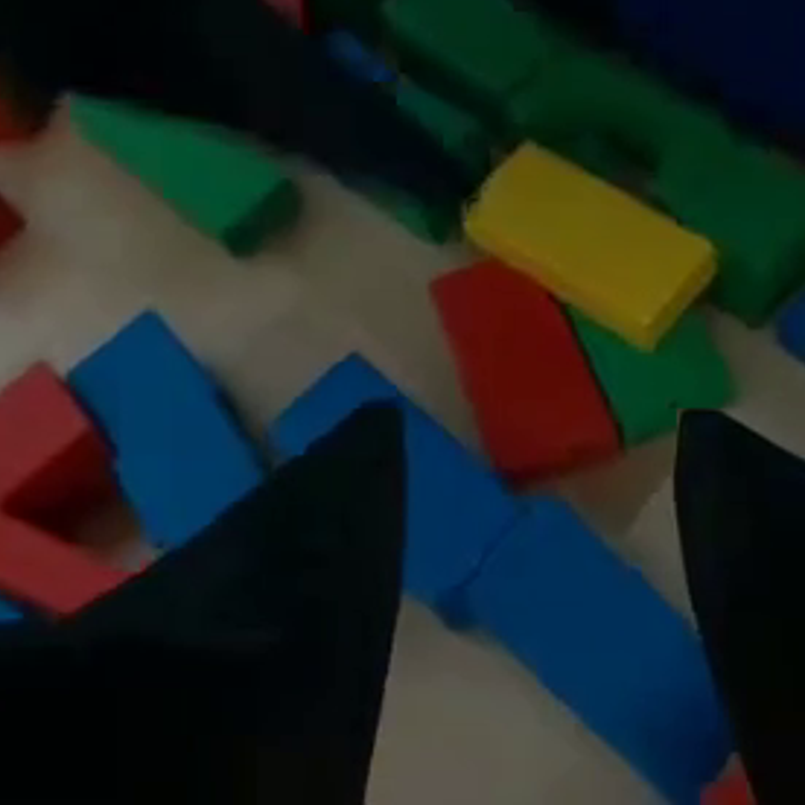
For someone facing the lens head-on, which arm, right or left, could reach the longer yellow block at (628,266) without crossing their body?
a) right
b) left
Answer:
b) left
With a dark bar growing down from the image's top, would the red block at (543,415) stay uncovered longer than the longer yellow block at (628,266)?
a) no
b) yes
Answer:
b) yes
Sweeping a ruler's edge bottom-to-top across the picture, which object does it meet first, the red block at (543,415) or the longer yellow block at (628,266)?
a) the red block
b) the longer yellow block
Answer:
a) the red block
